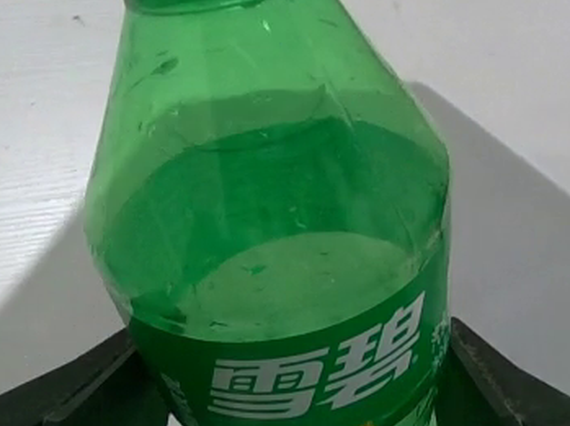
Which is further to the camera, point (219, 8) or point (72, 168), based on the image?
point (72, 168)

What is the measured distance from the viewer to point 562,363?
0.247 m

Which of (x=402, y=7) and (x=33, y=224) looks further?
(x=402, y=7)

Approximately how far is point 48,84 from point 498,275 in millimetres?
361

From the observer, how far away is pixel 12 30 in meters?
0.487

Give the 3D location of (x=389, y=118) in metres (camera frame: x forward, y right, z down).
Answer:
(0.095, 0.015, -0.014)

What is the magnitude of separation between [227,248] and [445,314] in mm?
47

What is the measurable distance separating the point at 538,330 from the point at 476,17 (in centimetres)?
40.2

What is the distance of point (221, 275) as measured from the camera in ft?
0.304

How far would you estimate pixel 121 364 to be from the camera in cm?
11.2

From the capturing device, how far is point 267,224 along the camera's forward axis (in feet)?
0.296

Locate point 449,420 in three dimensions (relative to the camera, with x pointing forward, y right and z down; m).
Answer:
(0.120, 0.032, 0.040)

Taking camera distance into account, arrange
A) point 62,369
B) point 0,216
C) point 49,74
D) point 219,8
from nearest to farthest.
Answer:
point 219,8 → point 62,369 → point 0,216 → point 49,74

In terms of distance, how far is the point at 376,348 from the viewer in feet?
0.329

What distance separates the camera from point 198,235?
9.2 centimetres

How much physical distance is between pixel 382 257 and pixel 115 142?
0.139 feet

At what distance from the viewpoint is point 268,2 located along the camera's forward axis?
85 mm

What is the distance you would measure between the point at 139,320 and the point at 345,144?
0.140 feet

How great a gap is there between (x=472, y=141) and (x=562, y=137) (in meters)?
0.387

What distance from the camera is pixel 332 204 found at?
9.1cm

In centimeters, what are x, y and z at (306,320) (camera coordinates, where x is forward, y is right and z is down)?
(9.4, 0.3, 1.6)

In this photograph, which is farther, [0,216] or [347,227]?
[0,216]

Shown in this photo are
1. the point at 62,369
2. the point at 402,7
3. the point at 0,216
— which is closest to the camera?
the point at 62,369
